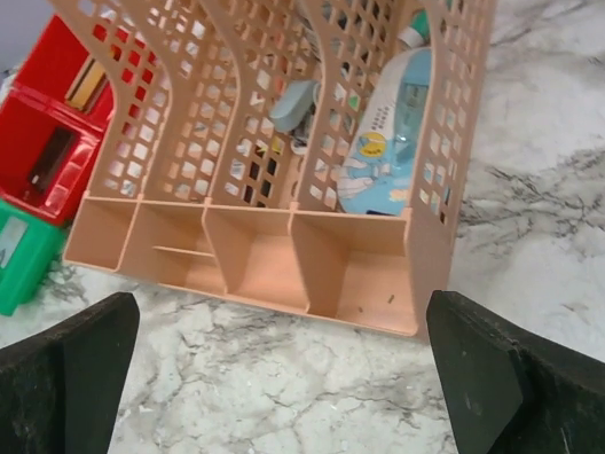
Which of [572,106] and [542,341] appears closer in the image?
[542,341]

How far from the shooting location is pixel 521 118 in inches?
14.19

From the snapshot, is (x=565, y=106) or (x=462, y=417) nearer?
(x=462, y=417)

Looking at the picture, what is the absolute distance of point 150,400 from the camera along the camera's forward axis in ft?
1.512

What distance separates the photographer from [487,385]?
0.341 ft

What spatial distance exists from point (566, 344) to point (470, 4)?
0.784 ft

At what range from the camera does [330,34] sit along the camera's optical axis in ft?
1.147

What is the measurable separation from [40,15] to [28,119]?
0.215 meters

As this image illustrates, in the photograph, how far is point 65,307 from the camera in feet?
1.881

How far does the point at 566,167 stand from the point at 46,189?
24.43 inches

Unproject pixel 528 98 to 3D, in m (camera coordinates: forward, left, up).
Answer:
(0.363, -0.166, 0.094)

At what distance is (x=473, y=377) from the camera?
0.111 metres

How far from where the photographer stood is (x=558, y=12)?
0.372 metres

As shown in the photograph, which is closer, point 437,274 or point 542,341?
point 542,341

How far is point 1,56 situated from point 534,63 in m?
0.902

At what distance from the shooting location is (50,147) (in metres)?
0.698

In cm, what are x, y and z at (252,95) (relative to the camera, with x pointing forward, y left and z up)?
(44.2, 4.4, 11.6)

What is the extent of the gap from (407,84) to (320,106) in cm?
7.6

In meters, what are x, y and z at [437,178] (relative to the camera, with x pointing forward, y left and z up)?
(0.326, -0.088, 0.032)

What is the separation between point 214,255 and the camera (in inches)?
15.19

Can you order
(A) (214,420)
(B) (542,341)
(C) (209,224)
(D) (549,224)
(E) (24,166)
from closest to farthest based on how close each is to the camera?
(B) (542,341), (D) (549,224), (C) (209,224), (A) (214,420), (E) (24,166)

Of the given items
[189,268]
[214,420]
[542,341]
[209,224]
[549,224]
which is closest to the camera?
[542,341]

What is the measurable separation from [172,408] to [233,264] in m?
0.154
